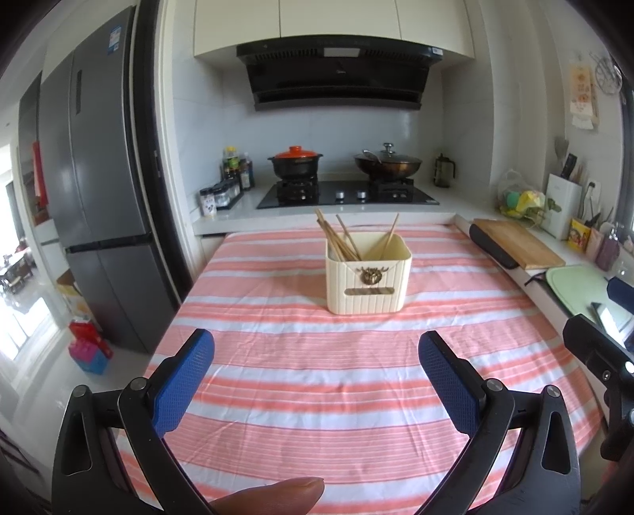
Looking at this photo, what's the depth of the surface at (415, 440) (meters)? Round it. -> From the lens, the surface at (415, 440) is about 0.25 m away.
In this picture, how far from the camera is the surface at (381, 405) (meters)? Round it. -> The surface at (381, 405) appears at a camera distance of 0.31 m.
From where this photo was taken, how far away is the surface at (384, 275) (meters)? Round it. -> Judging by eye, the surface at (384, 275) is 0.44 m from the camera.
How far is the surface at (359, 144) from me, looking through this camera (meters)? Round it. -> Along the camera's viewing axis, the surface at (359, 144) is 1.25 m out.
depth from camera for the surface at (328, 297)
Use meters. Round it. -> The surface at (328, 297) is at a depth of 0.49 m.
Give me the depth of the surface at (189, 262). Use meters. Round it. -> Relative to the camera, the surface at (189, 262) sits at a depth of 0.88 m.
